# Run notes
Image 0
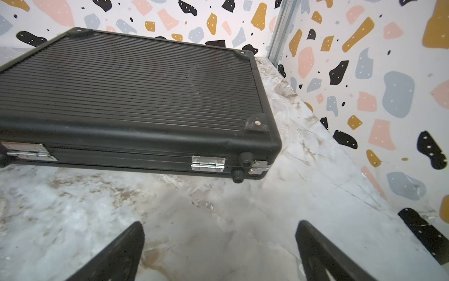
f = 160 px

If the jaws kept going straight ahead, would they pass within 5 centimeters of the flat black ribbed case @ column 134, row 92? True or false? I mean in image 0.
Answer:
false
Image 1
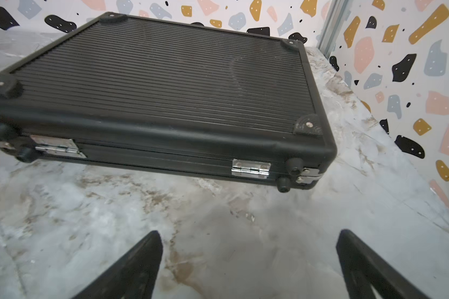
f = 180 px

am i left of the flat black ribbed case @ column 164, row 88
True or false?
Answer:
false
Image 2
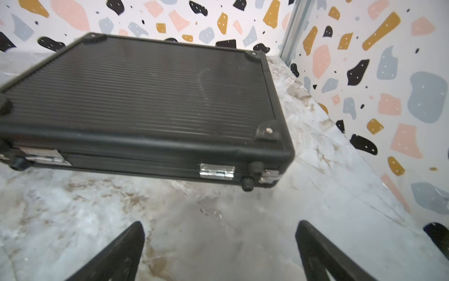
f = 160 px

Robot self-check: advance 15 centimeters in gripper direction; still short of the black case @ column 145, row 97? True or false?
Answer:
false
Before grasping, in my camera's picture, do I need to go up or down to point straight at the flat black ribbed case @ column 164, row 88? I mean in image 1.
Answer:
Up, toward the flat black ribbed case @ column 164, row 88.
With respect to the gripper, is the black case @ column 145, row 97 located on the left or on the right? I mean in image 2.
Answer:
Left, I think.
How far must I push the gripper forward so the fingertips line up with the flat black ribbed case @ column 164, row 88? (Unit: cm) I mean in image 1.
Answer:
10.5 centimeters more.
